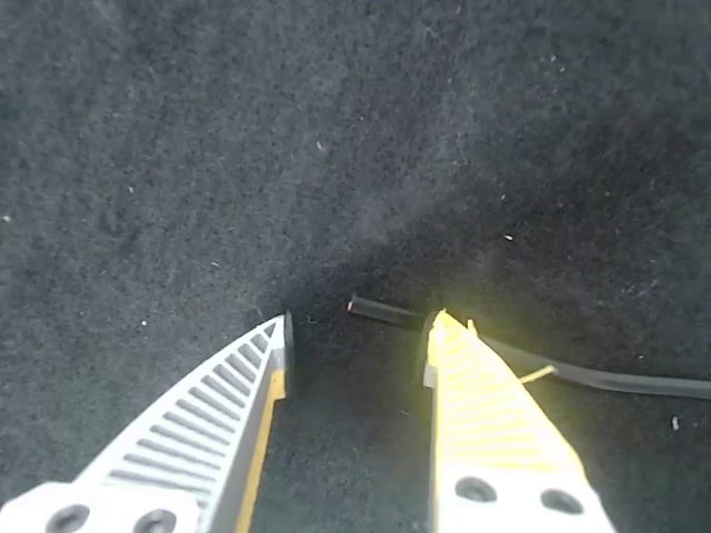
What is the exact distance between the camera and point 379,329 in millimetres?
115

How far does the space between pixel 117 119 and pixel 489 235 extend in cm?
8.2

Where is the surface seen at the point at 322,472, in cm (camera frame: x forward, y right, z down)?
(12.4, -0.5, 5.2)

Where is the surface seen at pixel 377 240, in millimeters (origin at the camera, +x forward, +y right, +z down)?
(110, 7, -4)

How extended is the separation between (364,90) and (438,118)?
1.6 centimetres

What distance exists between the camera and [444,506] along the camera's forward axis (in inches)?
2.67

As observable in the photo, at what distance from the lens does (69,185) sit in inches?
4.24

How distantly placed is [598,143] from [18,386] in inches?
5.51

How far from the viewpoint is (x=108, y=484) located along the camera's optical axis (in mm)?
73

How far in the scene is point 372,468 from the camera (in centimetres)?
12.3

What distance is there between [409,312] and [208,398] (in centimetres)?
4.7

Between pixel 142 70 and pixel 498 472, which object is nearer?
pixel 498 472

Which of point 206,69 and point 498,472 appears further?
point 206,69

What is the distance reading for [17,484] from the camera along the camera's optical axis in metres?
0.13

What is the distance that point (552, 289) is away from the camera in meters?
0.11

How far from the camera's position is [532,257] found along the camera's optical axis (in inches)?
4.36

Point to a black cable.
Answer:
(578,376)
